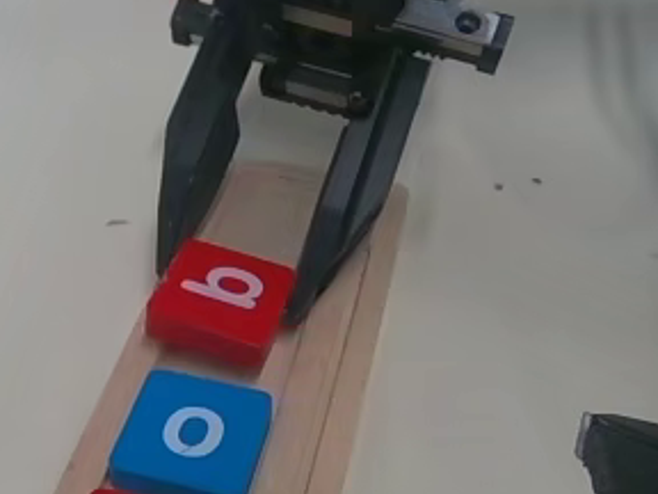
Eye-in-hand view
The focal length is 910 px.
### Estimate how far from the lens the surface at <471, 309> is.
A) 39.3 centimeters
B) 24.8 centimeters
B) 24.8 centimeters

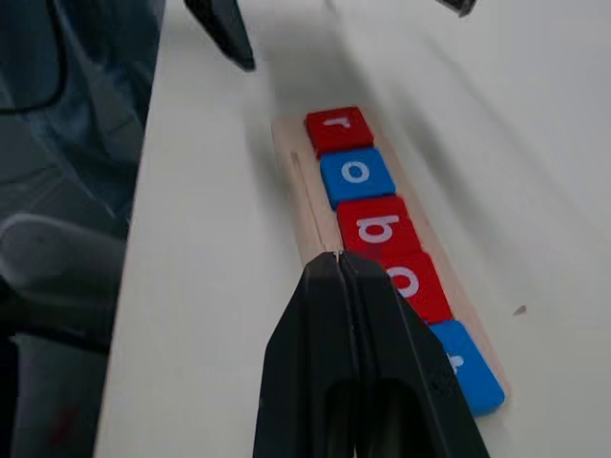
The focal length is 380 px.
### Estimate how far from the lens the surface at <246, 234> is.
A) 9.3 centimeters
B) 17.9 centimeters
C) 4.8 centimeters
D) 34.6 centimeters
B) 17.9 centimeters

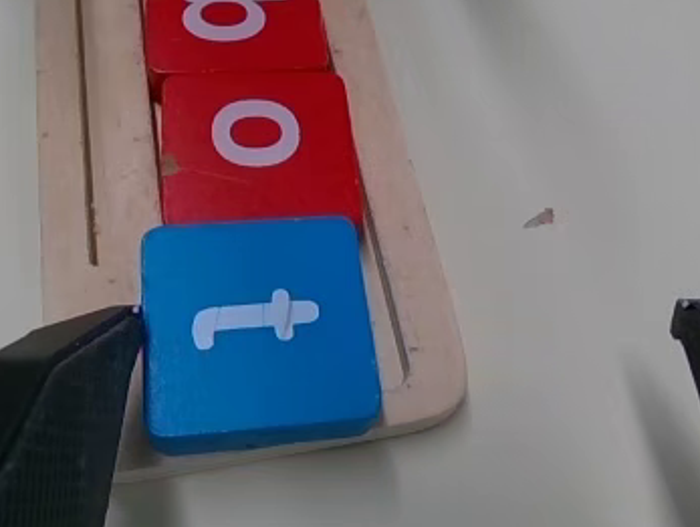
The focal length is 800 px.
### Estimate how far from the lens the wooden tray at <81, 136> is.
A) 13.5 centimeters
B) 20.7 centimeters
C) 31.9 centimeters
A) 13.5 centimeters

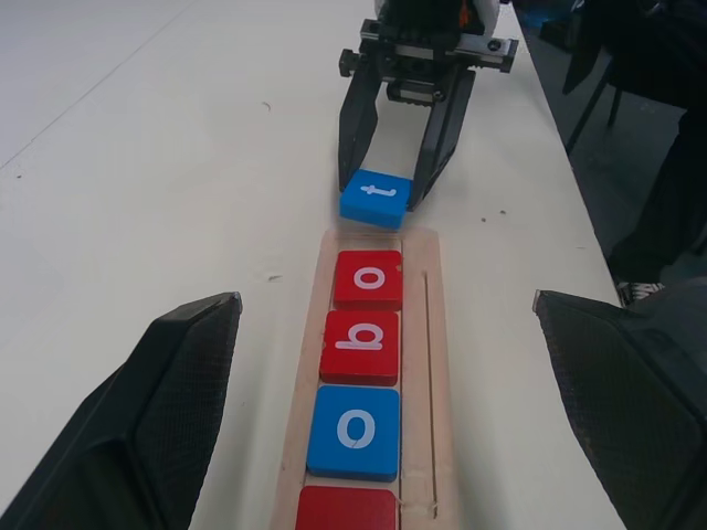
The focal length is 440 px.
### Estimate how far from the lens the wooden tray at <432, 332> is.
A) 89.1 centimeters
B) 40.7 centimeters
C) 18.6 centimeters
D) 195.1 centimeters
C) 18.6 centimeters

